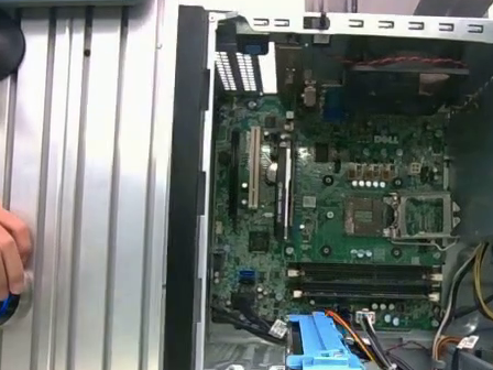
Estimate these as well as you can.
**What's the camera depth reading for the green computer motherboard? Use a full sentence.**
The camera is separated from the green computer motherboard by 46.4 centimeters.

